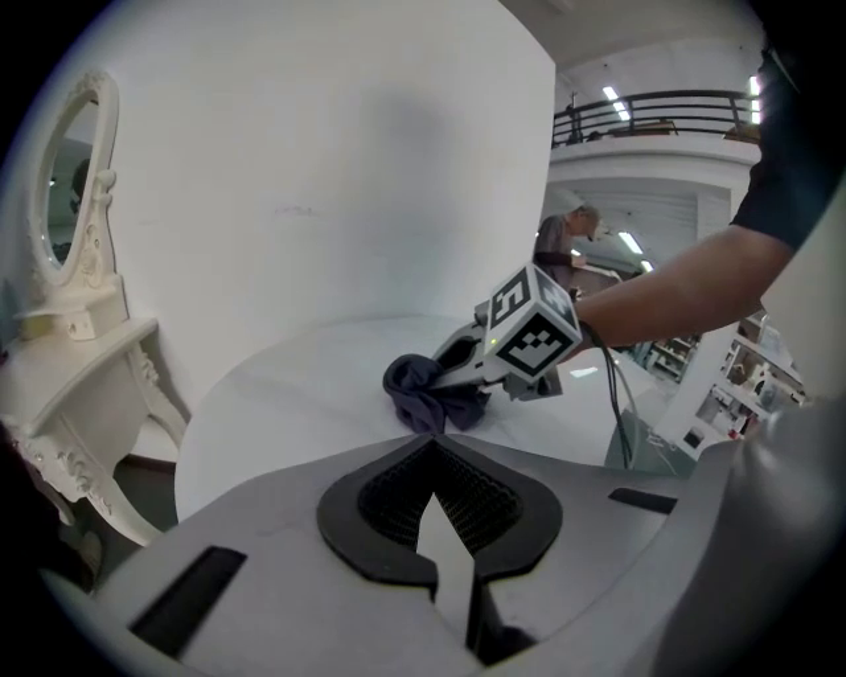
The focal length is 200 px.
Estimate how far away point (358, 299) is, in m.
0.539
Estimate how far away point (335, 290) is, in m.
0.502
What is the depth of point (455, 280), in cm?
63.3
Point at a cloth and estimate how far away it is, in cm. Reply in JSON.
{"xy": [424, 410], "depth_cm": 23.1}
